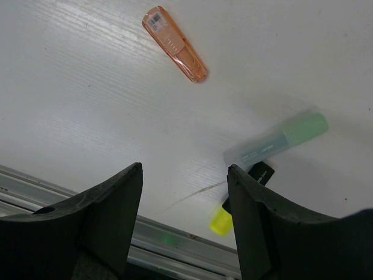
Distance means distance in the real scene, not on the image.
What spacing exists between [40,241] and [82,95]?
0.246 metres

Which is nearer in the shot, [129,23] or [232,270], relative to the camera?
[129,23]

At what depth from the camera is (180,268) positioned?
1.089ft

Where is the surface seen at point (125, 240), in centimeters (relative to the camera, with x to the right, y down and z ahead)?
(-3.0, 4.9, 11.5)

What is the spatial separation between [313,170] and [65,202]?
10.85 inches

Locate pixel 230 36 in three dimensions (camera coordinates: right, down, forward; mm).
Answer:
(46, -109, 245)

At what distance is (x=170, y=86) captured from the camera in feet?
0.863

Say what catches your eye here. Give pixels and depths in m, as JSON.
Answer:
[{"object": "orange marker", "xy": [174, 44], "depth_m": 0.239}, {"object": "pale green marker", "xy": [278, 139], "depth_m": 0.259}, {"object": "highlighter", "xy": [222, 221], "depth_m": 0.288}]

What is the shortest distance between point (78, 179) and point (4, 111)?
0.385 feet

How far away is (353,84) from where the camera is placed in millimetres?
250

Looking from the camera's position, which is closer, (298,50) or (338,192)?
(298,50)

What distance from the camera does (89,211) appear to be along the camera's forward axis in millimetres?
78

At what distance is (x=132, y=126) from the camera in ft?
0.914

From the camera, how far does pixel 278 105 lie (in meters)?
0.261

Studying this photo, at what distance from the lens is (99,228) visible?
8.4cm

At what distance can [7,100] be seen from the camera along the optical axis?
0.279 meters

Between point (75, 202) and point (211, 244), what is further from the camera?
point (211, 244)

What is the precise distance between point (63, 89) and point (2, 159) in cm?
12.6
